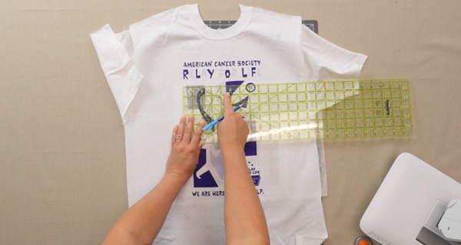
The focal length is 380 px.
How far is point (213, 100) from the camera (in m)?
1.020
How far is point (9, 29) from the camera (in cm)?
104.8
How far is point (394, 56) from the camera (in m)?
1.061
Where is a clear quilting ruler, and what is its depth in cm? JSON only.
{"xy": [310, 109], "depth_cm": 102.8}
